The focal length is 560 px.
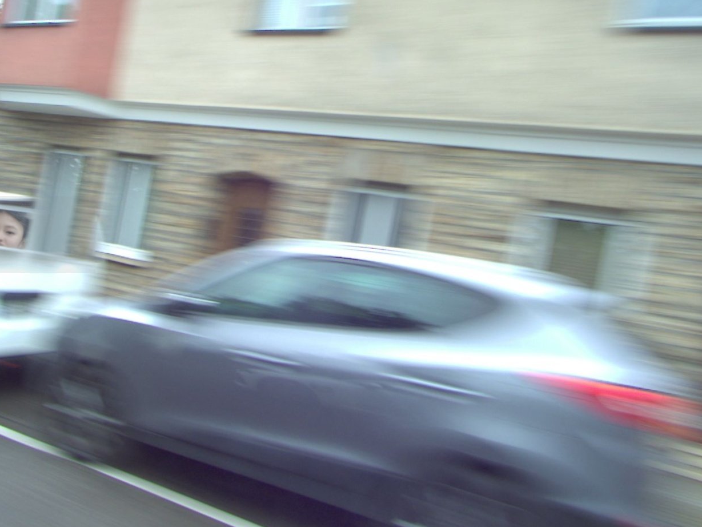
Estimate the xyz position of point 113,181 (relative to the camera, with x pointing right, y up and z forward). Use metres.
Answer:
(-3.73, 1.24, 8.54)

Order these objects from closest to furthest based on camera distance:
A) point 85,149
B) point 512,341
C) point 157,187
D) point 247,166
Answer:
point 512,341, point 247,166, point 157,187, point 85,149

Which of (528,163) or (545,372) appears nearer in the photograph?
(545,372)

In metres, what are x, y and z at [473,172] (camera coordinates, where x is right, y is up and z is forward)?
(1.34, 0.98, 6.51)

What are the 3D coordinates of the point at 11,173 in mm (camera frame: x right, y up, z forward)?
(-5839, 1494, 9190)

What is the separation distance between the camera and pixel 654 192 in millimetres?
5833

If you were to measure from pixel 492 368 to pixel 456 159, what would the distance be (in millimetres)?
4089

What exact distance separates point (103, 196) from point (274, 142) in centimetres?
303

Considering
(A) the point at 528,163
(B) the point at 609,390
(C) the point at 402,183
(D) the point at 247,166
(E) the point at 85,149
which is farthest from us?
(E) the point at 85,149

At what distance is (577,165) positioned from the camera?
613cm

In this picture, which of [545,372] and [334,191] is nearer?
[545,372]

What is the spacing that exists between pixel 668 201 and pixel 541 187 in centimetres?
114

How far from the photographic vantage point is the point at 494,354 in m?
2.81

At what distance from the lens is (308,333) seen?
313 cm

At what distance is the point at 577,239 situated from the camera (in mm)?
6318

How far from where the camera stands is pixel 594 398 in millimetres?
2615

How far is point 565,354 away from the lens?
2.74 meters

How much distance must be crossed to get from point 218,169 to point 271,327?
4.90 metres

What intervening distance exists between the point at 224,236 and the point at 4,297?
3.51 meters

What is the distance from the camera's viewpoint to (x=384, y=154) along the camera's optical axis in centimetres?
684

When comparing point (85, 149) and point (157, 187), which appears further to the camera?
point (85, 149)

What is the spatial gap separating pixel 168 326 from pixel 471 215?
3975 millimetres

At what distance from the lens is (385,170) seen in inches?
267
